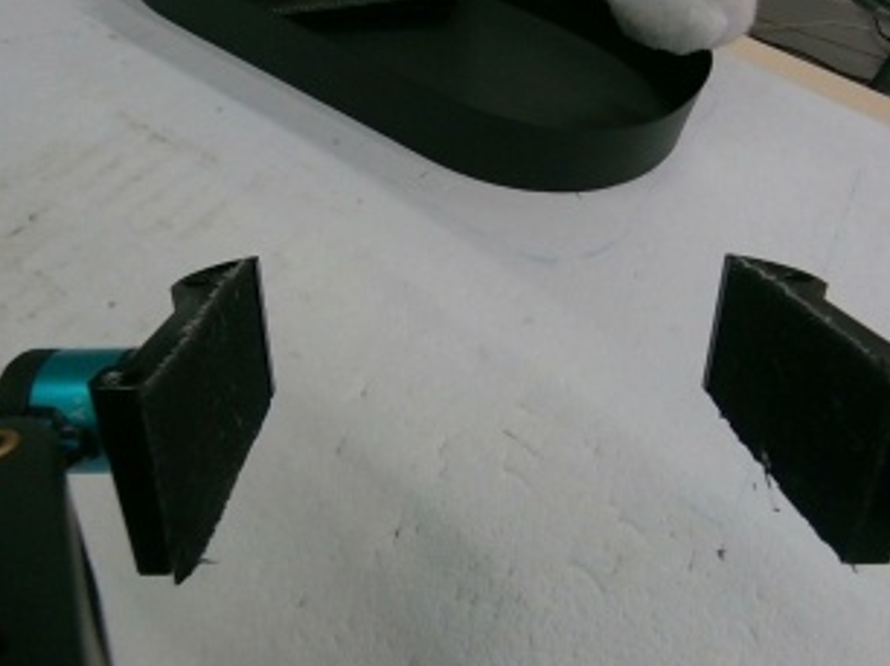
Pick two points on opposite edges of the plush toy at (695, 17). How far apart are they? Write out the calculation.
Physical size ≈ 5.5 cm
Edge pixels: (618, 17), (751, 17)
Size in pixels = 751 - 618 = 133 px
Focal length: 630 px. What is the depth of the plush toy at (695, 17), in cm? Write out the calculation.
Depth = focal length × physical size / size in pixels = 630 × 5.5 / 133 = 26.1 cm
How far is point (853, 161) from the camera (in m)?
0.287
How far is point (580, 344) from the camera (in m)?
0.204
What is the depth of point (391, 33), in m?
0.303
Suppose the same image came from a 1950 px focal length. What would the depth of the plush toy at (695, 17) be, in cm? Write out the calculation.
Depth = focal length × physical size / size in pixels = 1950 × 5.5 / 133 = 80.6 cm
